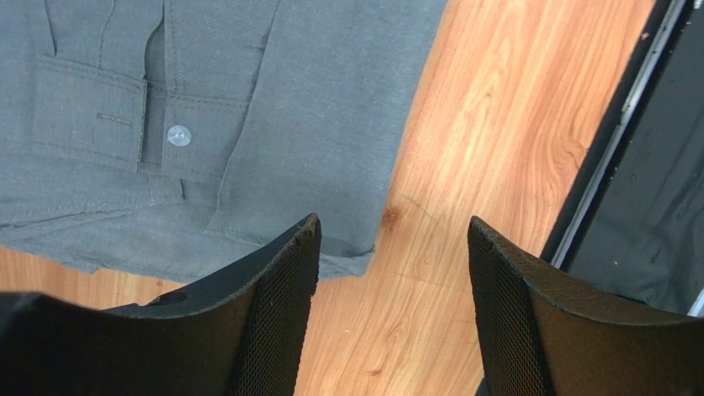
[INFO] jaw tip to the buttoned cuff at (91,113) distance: 18.5 cm.
